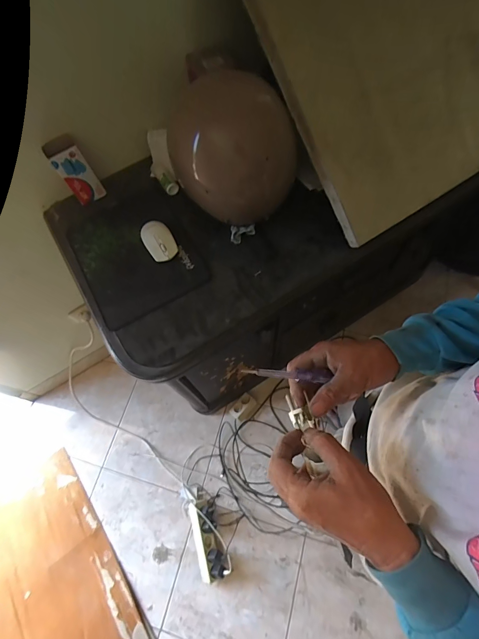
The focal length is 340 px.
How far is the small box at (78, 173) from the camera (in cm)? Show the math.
Opposite edges: (53, 139), (93, 201)
Actual size ~ 15.8 cm
Apparent size = sqrt((93 - 53)**2 + (201 - 139)**2) = 74 px
Depth = focal length * actual size / apparent size = 340 * 15.8 / 74 = 72.6 cm
